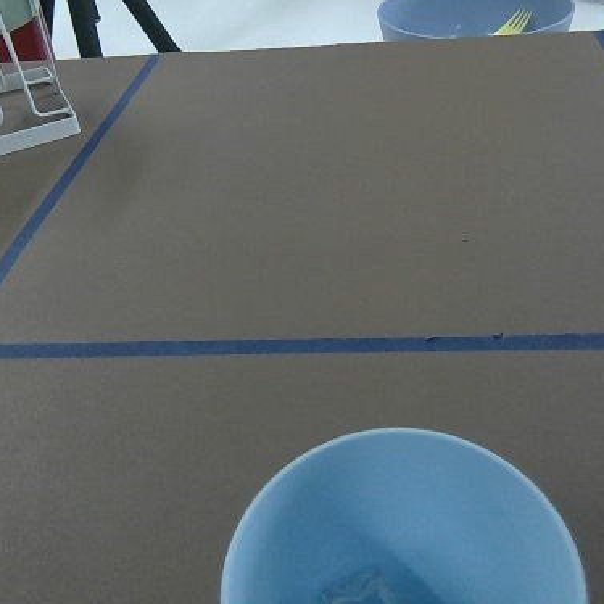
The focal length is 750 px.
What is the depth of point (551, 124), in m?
0.52
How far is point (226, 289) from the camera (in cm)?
39.1
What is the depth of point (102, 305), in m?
0.39
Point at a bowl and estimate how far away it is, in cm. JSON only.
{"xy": [467, 7], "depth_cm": 83.5}
